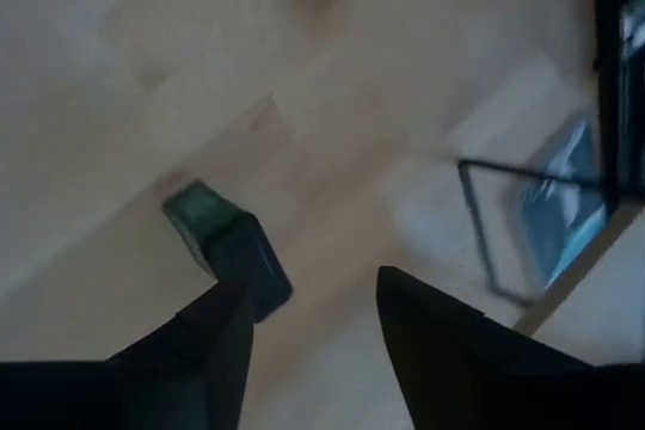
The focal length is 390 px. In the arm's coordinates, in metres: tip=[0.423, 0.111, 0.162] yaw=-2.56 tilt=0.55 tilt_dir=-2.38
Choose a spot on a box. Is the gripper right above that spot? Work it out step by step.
Box: at (223, 244)
Going straight down, the gripper lands at: (165, 188)
Gap right in the picture ≈ 0.005 m
Gap up in the picture ≈ -0.013 m
Picture right, in the arm's axes = (cos(yaw), sin(yaw)) = (cos(-2.56), sin(-2.56)) = (-0.836, -0.549)
Picture up, in the arm's axes = (-sin(yaw), cos(yaw)) = (0.549, -0.836)
Move = gap right × picture right + gap up × picture up = 0.005 × (-0.836, -0.549) + (-0.013) × (0.549, -0.836) = (-0.011, 0.008) m
Target = tip + move = (0.423, 0.111) + (-0.011, 0.008) = (0.412, 0.119) m
Distance to move = √((-0.011)² + 0.008²) = 0.014 m
Lined up (within 0.02 m)? 0.014 < 0.02, so yes
